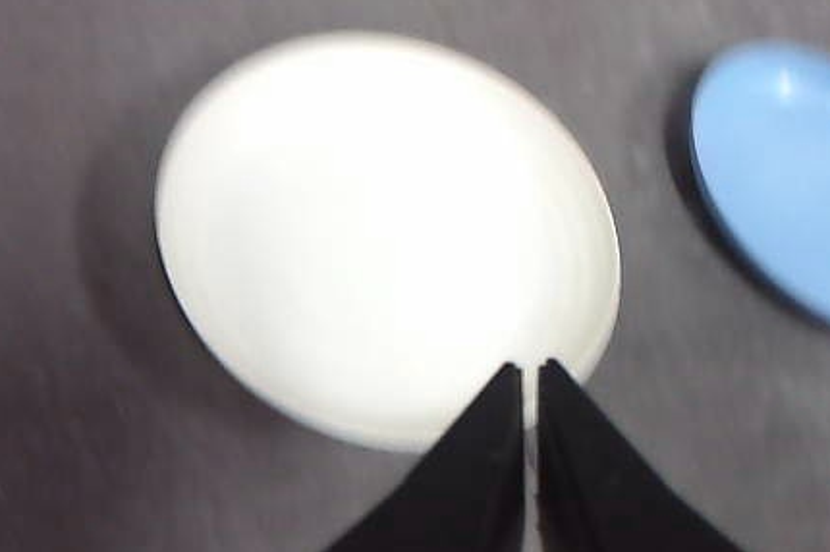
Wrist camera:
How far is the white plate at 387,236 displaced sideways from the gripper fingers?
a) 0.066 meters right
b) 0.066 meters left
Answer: b)
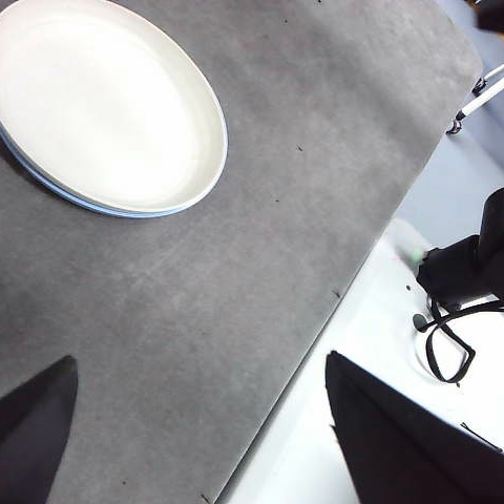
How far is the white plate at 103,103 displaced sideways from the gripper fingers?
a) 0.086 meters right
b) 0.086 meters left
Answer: b)
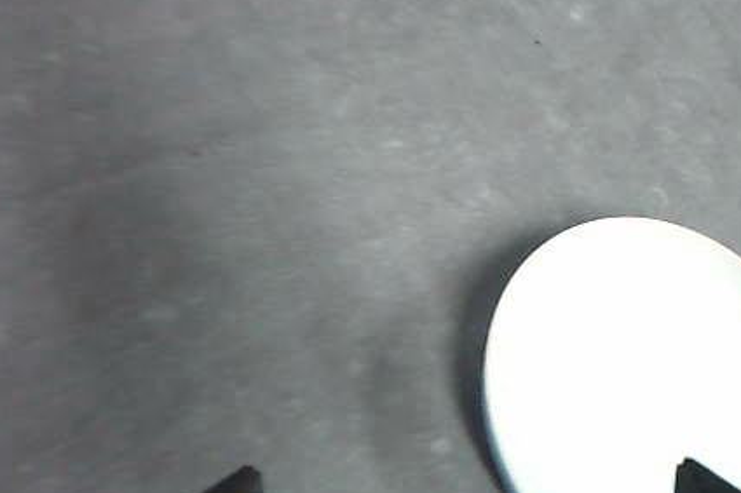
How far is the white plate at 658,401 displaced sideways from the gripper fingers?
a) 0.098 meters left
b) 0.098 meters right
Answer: b)
